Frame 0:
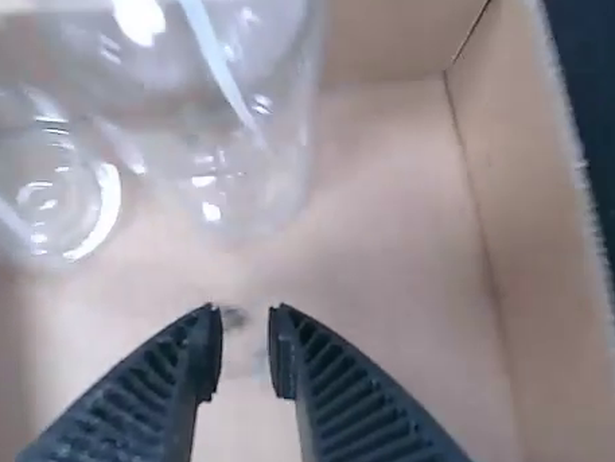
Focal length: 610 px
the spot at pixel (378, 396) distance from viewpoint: 10.3 centimetres
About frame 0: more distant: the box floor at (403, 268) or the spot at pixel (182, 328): The box floor at (403, 268)
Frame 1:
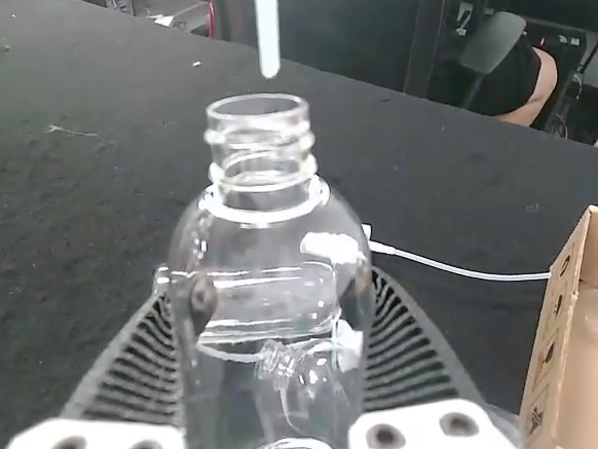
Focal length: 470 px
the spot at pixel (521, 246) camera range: 28.5 centimetres
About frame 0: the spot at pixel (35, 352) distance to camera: 15.9 centimetres
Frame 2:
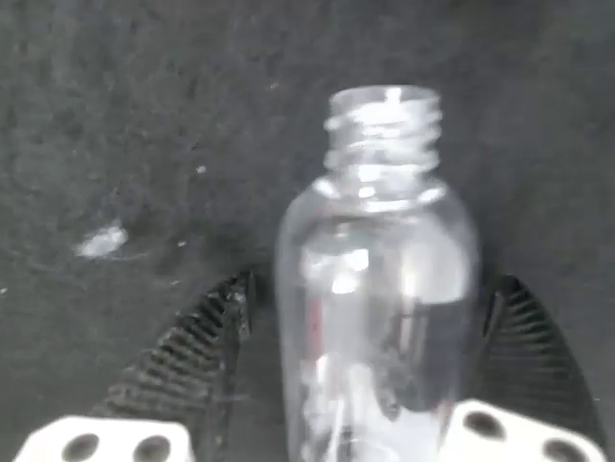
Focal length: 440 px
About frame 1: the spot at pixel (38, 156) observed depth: 33.8 centimetres
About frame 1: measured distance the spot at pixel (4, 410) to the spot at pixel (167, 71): 31.1 centimetres
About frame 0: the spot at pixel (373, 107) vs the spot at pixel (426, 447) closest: The spot at pixel (426, 447)
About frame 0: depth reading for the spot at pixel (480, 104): 16.0 centimetres
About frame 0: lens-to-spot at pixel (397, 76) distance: 17.6 centimetres
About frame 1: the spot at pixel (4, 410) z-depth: 21.3 centimetres
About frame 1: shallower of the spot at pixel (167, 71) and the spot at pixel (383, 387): The spot at pixel (383, 387)
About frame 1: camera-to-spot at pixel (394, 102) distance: 39.8 centimetres
